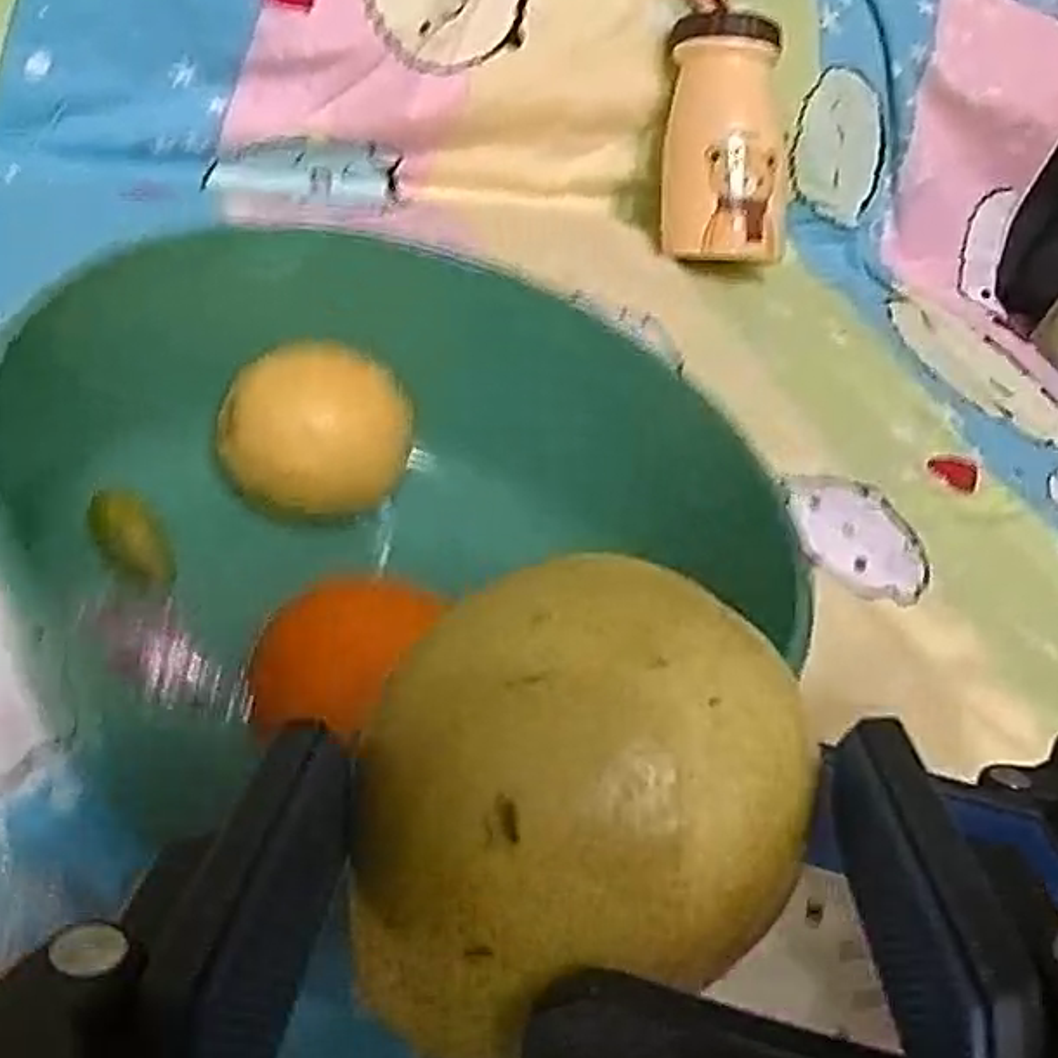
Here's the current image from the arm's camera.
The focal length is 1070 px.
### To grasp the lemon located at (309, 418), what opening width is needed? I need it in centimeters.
5.8 centimetres.

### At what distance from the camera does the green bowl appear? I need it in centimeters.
34.2 centimetres.

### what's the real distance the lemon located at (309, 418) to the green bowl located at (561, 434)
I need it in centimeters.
8.3 centimetres.

